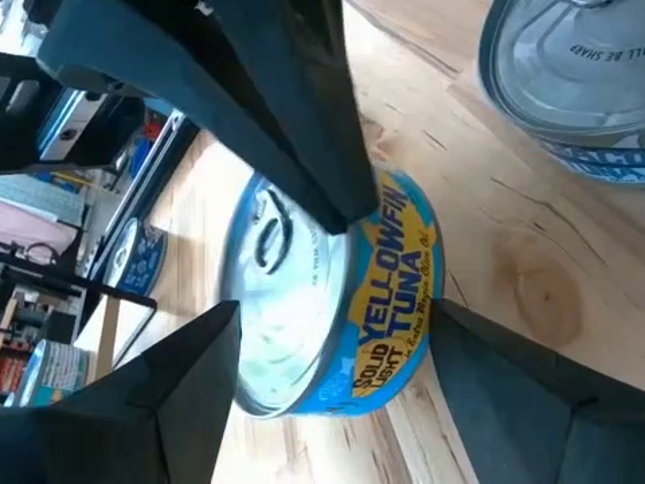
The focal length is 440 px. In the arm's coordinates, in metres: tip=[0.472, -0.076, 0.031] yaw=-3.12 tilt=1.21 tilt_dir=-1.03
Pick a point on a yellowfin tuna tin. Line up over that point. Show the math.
Yellowfin tuna tin: at (329, 303)
Where the gripper would land: (340, 321)
Offset right in the image: about 0.011 m, ignoring height (the point only appears left of the landing spot because of the viewpoint)
Offset up in the image: about -0.003 m
Image right, in the arm's axes = (cos(yaw), sin(yaw)) = (cos(-3.12), sin(-3.12)) = (-1.000, -0.022)
Image up, in the arm's axes = (-sin(yaw), cos(yaw)) = (0.022, -1.000)
Move = offset right * image right + offset up * image up = 0.011 * (-1.000, -0.022) + (-0.003) * (0.022, -1.000) = (-0.011, 0.003) m
Target = tip + move = (0.472, -0.076) + (-0.011, 0.003) = (0.461, -0.073) m
Distance to move = sqrt((-0.011)^2 + 0.003^2) = 0.011 m
Lined up before the move (within 0.02 m)? 0.011 < 0.02, so yes
